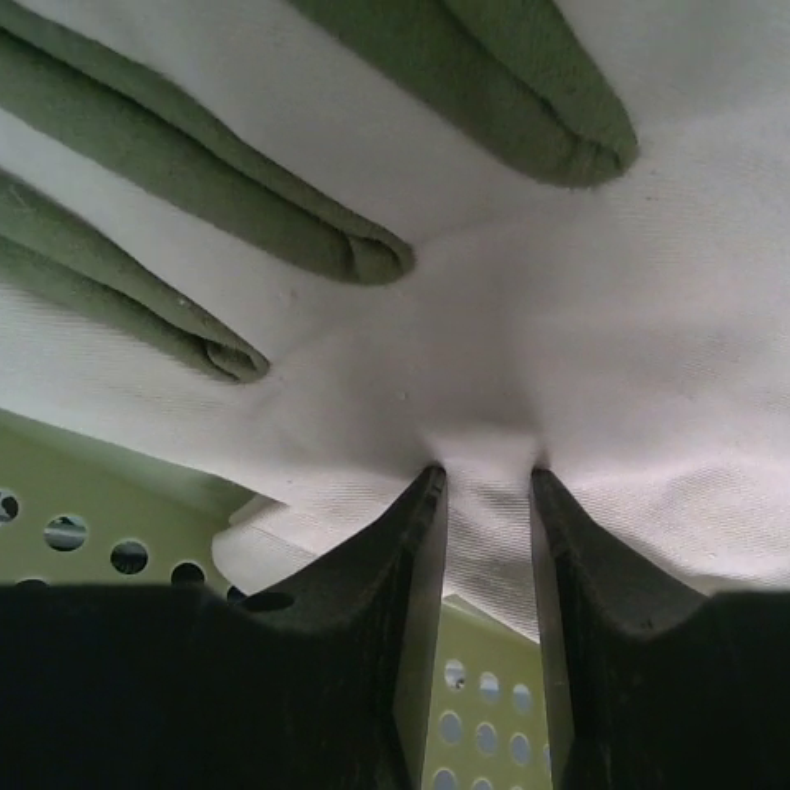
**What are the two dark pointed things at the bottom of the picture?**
They are the jaws of a gripper.

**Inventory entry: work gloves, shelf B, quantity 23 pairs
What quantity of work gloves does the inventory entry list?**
23 pairs

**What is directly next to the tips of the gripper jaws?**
The white part of the fabric item is right next to the tips of the jaws.

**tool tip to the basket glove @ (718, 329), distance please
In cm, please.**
6.8 cm

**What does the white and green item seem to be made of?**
It seems to be made of fabric.

